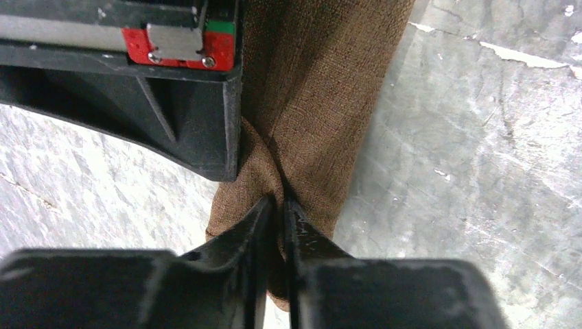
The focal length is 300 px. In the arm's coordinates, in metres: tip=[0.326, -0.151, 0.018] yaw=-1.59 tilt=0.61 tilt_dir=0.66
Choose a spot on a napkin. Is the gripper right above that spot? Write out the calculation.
Napkin: at (322, 95)
Going straight down, the gripper lands at: (278, 201)
Gap right in the picture ≈ 0.020 m
Gap up in the picture ≈ 0.054 m
Picture right, in the arm's axes = (cos(yaw), sin(yaw)) = (cos(-1.59), sin(-1.59)) = (-0.019, -1.000)
Picture up, in the arm's axes = (-sin(yaw), cos(yaw)) = (1.000, -0.019)
Move = gap right × picture right + gap up × picture up = 0.020 × (-0.019, -1.000) + 0.054 × (1.000, -0.019) = (0.054, -0.021) m
Goal = tip + move = (0.326, -0.151) + (0.054, -0.021) = (0.380, -0.172) m
Length of the move = √(0.054² + (-0.021)²) = 0.058 m
Lined up (within 0.02 m)? 0.058 ≥ 0.02, so no
